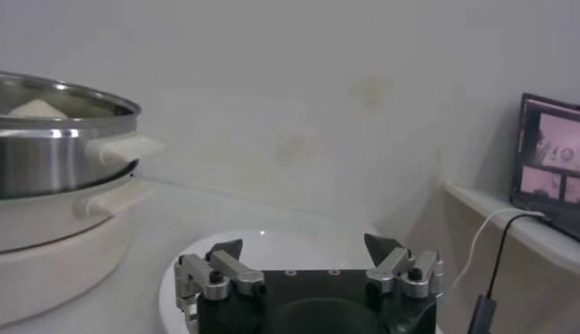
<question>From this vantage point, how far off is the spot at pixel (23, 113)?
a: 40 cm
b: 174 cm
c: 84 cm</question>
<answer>a: 40 cm</answer>
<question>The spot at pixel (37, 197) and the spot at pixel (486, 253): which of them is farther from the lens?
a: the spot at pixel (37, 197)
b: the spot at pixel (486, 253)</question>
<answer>b: the spot at pixel (486, 253)</answer>
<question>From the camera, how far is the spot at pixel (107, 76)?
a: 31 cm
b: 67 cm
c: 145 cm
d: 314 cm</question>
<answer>b: 67 cm</answer>
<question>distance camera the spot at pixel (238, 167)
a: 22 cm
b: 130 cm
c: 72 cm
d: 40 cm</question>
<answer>c: 72 cm</answer>
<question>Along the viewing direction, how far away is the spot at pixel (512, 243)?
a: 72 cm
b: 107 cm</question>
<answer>a: 72 cm</answer>
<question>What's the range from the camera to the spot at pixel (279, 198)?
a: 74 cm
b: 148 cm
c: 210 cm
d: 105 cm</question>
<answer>a: 74 cm</answer>
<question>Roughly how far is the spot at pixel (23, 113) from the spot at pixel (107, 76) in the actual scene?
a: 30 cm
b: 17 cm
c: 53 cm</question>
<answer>a: 30 cm</answer>
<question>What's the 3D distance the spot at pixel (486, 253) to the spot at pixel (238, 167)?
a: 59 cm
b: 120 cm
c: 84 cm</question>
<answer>a: 59 cm</answer>
